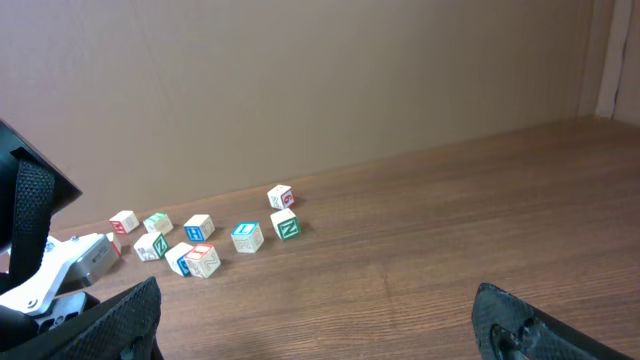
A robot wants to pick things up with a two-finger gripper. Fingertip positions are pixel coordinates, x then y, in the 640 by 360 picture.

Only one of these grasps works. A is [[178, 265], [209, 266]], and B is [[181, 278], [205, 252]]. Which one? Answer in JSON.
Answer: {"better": "B", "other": "too_narrow"}

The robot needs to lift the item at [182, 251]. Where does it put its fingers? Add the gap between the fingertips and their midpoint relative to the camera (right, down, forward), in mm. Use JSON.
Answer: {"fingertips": [[164, 267], [221, 252]], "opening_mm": 80, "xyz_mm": [-171, 111, 446]}

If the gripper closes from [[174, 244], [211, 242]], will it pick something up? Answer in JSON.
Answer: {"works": false, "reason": "slips"}

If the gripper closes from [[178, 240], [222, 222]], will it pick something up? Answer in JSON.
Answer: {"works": true}

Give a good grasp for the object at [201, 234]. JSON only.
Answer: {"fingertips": [[181, 241], [219, 224]]}

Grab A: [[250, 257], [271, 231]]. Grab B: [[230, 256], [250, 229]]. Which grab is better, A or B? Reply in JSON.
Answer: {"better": "B", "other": "blocked"}

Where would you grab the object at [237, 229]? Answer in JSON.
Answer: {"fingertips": [[236, 259], [265, 228]]}

